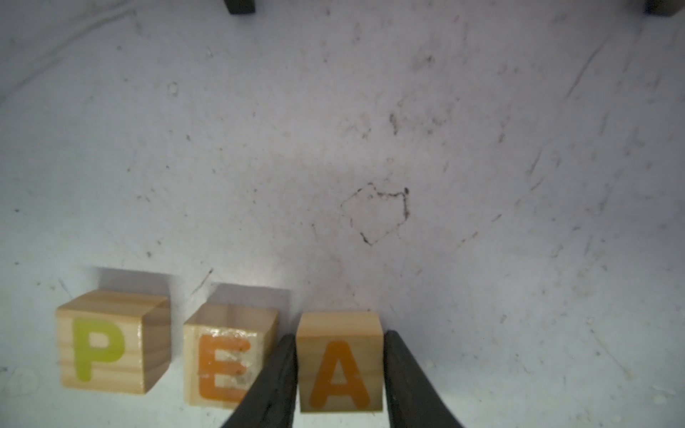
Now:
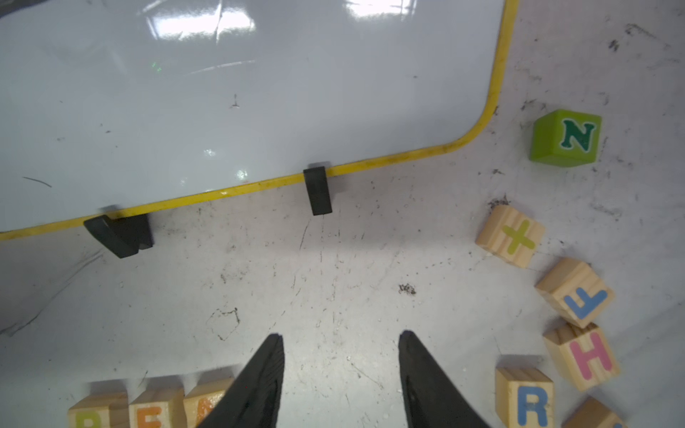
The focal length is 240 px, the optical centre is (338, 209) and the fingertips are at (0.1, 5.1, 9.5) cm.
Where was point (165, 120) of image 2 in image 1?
out of view
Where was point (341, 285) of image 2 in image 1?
[623, 189]
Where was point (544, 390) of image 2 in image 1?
out of view
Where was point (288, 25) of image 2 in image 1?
out of view
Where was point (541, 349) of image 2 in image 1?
out of view
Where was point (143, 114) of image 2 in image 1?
out of view
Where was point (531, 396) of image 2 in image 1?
out of view
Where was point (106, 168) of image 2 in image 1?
out of view
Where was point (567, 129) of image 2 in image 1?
out of view
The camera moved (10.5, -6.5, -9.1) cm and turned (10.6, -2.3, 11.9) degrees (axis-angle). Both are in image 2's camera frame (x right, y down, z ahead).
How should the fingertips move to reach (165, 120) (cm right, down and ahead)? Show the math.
Same point in image 1: out of view, so can't triangulate
Estimated depth ≈ 12.8 cm
Right of the camera ≈ -9.2 cm
Down from the camera ≈ -4.4 cm
Offset = (right, down, depth) − fingertips = (-9.2, -4.4, 12.8) − (0.1, 5.1, 9.5) = (-9.3, -9.5, 3.3) cm
Between the fingers? no
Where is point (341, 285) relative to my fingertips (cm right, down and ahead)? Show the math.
Same point in image 1: (623, 189)
Lens distortion: small
With the camera's turn undone = (623, 189) rotated by (-10.6, 2.3, -11.9) degrees = (635, 172)
Parallax in x = 635 − 341 = 294 px
Pixels from centre = 635 − 338 = 297 px
Depth = (focal length × move right − pixels from centre × move ahead) / parallax = (240 × 10.5 − 297 × (-9.1)) / 294 = (2520 − (-2702.7)) / 294 = 5222.7 / 294 = 17.8 cm
Right of the camera ≈ 0.2 cm
Down from the camera ≈ 5.3 cm
Offset = (right, down, depth) − fingertips = (0.2, 5.3, 17.8) − (0.1, 5.1, 9.5) = (0.1, 0.2, 8.3) cm
Between the fingers? no
